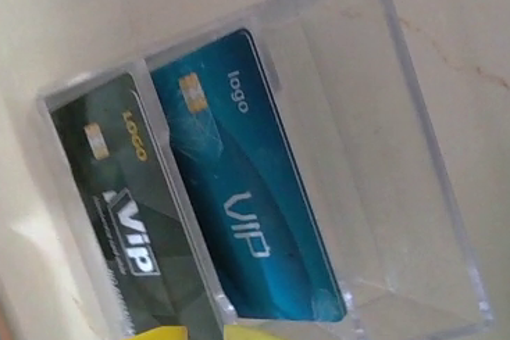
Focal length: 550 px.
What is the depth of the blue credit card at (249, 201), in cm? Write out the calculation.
Actual span ~ 8.5 cm
Opposite edges: (197, 48), (290, 319)
Span in the image = sqrt((290 - 197)**2 + (319 - 48)**2) = 287 px
Depth = focal length * actual span / span in the image = 550 * 8.5 / 287 = 16.3 cm
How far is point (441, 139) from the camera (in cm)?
20.2
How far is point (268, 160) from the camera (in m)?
0.152
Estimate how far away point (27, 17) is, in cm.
20.1
